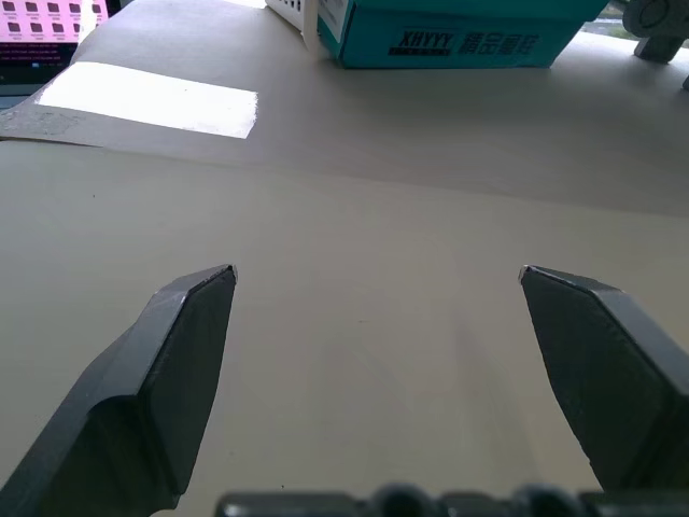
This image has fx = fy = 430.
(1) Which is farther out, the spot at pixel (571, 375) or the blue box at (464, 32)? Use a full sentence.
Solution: Out of the spot at pixel (571, 375) and the blue box at (464, 32), the one further from the camera is the blue box at (464, 32).
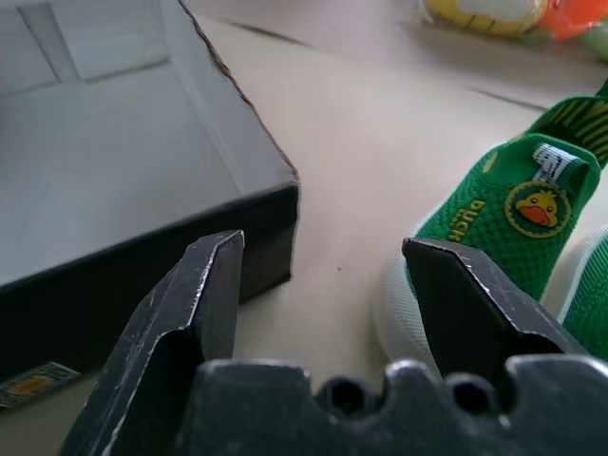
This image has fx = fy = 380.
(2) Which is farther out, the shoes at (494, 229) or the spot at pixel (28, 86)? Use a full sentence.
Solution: Out of the shoes at (494, 229) and the spot at pixel (28, 86), the one further from the camera is the spot at pixel (28, 86).
